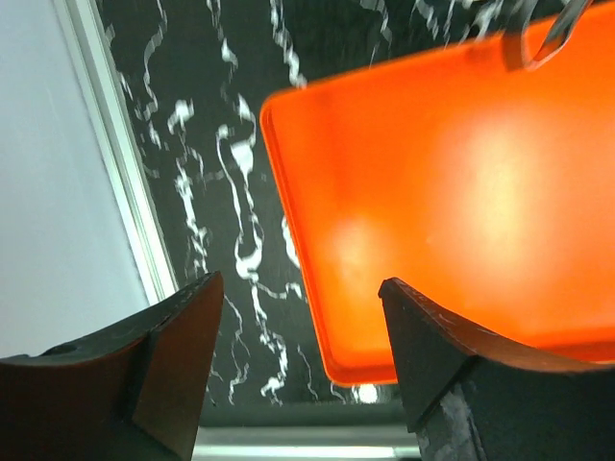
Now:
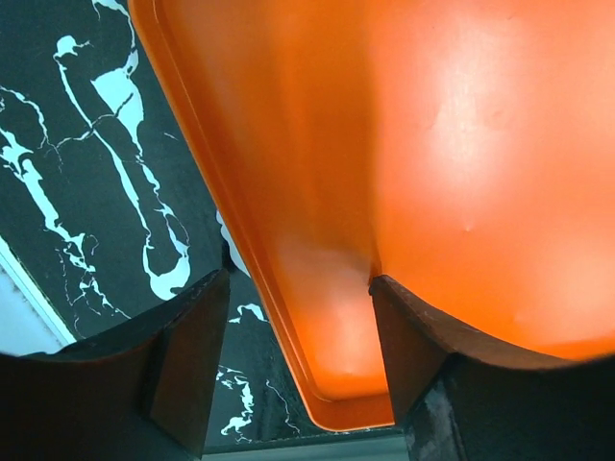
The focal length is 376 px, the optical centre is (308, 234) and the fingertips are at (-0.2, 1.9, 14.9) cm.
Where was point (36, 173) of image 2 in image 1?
[190, 194]
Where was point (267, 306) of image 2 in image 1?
[307, 289]
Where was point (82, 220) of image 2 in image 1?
[207, 222]
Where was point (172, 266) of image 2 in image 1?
[251, 254]
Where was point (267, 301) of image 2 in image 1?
[307, 285]
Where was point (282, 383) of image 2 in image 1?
[310, 350]
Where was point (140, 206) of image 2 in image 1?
[240, 216]
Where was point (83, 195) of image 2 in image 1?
[211, 208]
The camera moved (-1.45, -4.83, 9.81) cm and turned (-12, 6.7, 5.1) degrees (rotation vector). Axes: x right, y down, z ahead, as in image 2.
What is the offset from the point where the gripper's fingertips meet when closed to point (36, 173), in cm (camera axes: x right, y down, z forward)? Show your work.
Match in image 1: (190, 194)
Lens distortion: small
Without the rotation = (190, 194) rotated by (12, -6.7, -5.1) degrees = (126, 121)
Shift in x = 126 − 36 = 90 px
Pixels from centre = 126 − 308 = -182 px
Depth = (focal length × move right − pixels from centre × move ahead) / shift = (376 × (-1.45) − (-182) × 9.81) / 90 = (-545.2 − (-1785.42)) / 90 = 1240.22 / 90 = 13.8 cm
Right of the camera ≈ -10.2 cm
Down from the camera ≈ -2.3 cm
From the fingertips = (right, down, depth) − fingertips = (-10.2, -2.3, 13.8) − (-0.2, 1.9, 14.9) = (-10.0, -4.2, -1.1) cm
Between the fingers? no
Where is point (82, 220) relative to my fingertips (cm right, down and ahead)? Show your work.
Match in image 1: (207, 222)
Lens distortion: small
Without the rotation = (207, 222) rotated by (12, -6.7, -5.1) degrees = (150, 151)
Shift in y = 151 − 220 = -69 px
Pixels from centre = 151 − 234 = -83 px
Depth = (focal length × move down − pixels from centre × move ahead) / shift = (376 × (-4.83) − (-83) × 9.81) / (-69) = (-1816.08 − (-814.23)) / (-69) = -1001.85 / (-69) = 14.5 cm
Right of the camera = (x − centre x) × depth / focal length = (82 − 308) × 14.5 / 376 = -8.7 cm
Down from the camera = (y − centre y) × depth / focal length = (220 − 234) × 14.5 / 376 = -0.5 cm
From the fingertips = (right, down, depth) − fingertips = (-8.7, -0.5, 14.5) − (-0.2, 1.9, 14.9) = (-8.5, -2.4, -0.4) cm
Between the fingers? no
